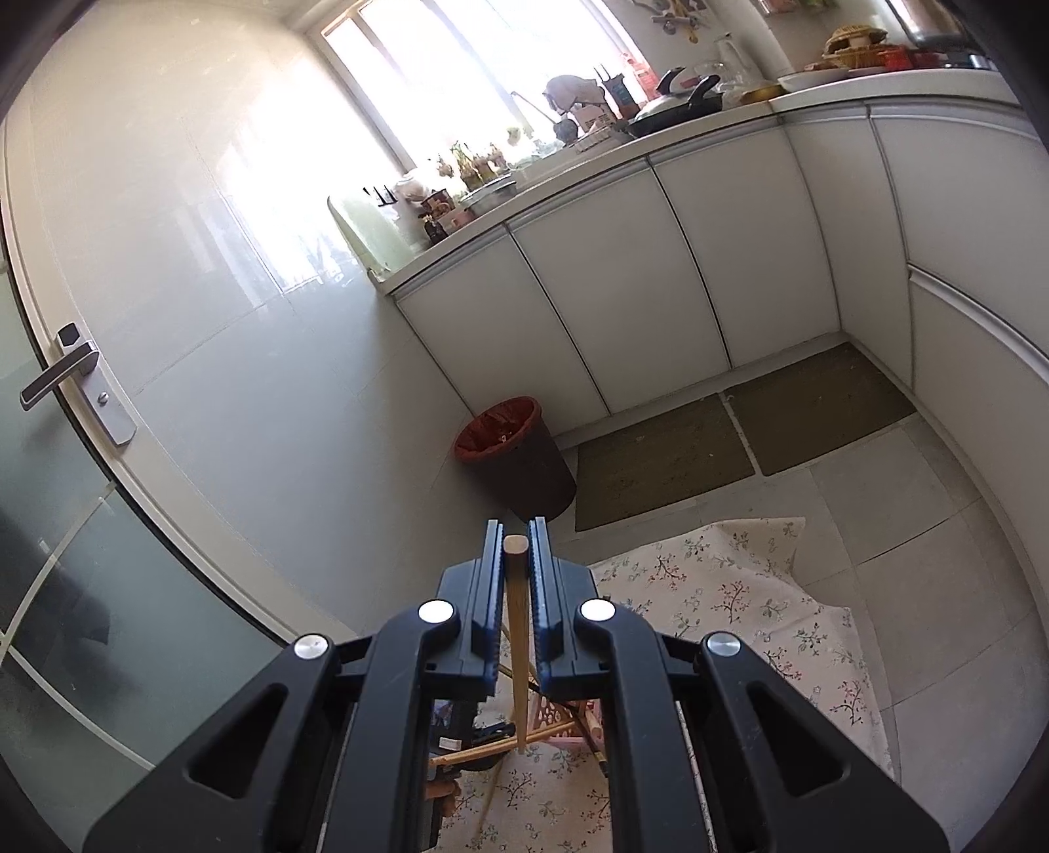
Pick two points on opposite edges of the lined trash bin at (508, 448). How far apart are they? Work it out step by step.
Actual size ~ 22.6 cm
Edges: (481, 481), (556, 446)
Apparent size = sqrt((556 - 481)**2 + (481 - 446)**2) = 83 px
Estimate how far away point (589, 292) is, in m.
1.015
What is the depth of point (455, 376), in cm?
124.1
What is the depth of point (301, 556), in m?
0.616
